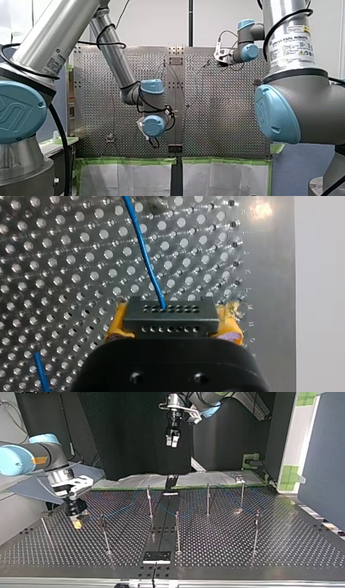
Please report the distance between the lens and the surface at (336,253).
about 277 millimetres

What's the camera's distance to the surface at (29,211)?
about 257 millimetres

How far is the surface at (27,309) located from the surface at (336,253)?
about 345 millimetres

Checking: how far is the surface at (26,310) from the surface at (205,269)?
about 205 millimetres

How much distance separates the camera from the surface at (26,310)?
about 286 millimetres

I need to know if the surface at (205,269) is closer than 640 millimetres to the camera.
yes

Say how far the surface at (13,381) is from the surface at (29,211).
about 206 millimetres

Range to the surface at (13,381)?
about 313 millimetres

